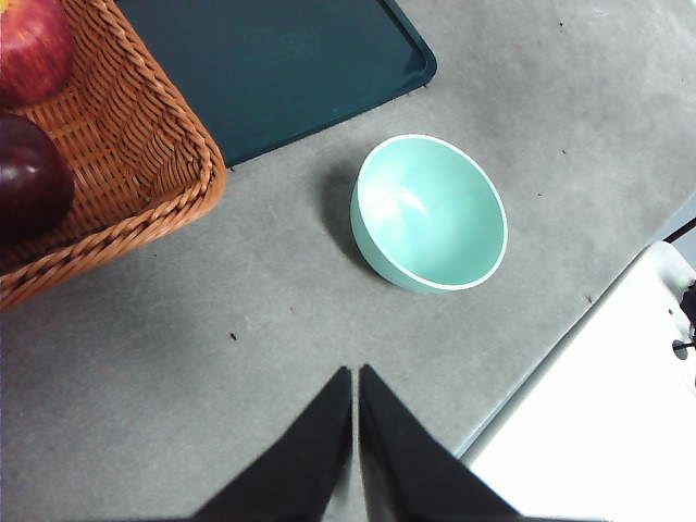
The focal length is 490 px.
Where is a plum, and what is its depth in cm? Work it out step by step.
Pixel: (27, 179)
Endpoints: (37, 125), (37, 236)
Apparent size = 236 - 125 = 111 px
Physical size ≈ 5.7 cm
Distance = focal length * physical size / apparent size = 490 * 5.7 / 111 = 25.2 cm
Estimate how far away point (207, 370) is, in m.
0.301
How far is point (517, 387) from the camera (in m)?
0.386
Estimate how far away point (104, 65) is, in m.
0.298
